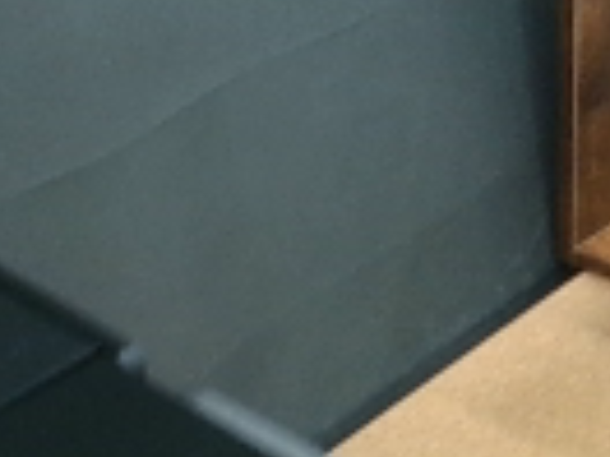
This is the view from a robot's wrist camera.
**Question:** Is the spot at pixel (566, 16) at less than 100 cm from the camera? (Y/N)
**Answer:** Y.

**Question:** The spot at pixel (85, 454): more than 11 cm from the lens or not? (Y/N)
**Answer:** Y.

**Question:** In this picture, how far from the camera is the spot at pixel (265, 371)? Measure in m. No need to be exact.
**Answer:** 0.73 m.

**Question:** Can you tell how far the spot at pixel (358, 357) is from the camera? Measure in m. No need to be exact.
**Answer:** 0.78 m.

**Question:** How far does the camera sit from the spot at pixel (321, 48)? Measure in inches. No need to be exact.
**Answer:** 28 in.

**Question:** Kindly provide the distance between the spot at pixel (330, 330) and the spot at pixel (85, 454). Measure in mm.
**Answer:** 506 mm.

